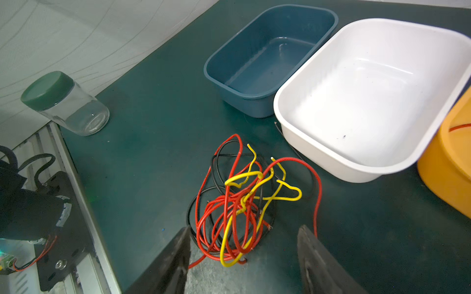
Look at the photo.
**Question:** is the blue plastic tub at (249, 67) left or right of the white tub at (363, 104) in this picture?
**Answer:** left

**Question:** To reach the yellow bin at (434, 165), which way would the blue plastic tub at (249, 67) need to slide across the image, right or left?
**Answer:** right

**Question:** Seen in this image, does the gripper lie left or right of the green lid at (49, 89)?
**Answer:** right

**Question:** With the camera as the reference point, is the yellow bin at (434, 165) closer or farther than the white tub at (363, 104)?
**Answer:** closer

